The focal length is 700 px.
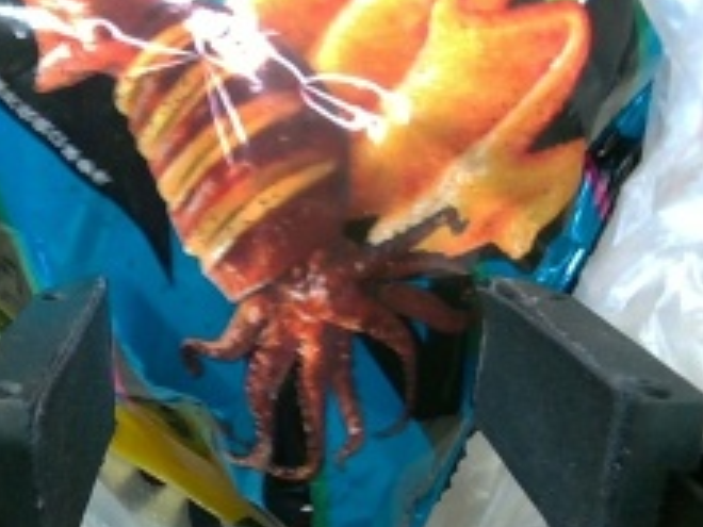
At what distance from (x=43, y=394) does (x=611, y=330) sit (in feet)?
0.206

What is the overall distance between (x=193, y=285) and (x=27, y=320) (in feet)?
0.072

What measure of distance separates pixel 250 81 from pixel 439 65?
3.4 centimetres

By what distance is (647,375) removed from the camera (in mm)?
76

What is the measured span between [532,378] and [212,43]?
0.189 ft

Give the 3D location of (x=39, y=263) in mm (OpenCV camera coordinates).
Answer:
(-42, 0, 88)

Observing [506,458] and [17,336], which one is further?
[506,458]

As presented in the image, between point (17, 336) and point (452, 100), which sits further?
point (452, 100)

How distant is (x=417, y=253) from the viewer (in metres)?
0.105

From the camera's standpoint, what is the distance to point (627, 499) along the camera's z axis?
0.243 ft

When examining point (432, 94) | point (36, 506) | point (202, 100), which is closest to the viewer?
point (36, 506)

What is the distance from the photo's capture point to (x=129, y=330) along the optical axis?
8.9 cm

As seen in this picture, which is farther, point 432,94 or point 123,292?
point 432,94

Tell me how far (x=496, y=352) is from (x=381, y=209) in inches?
1.18

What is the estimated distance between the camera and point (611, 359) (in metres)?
0.078

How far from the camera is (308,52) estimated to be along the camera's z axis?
97mm

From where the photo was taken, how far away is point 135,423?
96 mm

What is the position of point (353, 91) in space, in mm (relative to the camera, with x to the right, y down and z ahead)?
(0, -26, 107)

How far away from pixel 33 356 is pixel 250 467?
0.050m

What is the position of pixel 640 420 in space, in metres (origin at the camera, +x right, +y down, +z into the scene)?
(0.027, 0.015, 0.072)

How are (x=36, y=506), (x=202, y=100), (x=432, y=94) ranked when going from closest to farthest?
1. (x=36, y=506)
2. (x=202, y=100)
3. (x=432, y=94)

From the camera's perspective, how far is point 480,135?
11.4 centimetres

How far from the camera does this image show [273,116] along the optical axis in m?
0.092
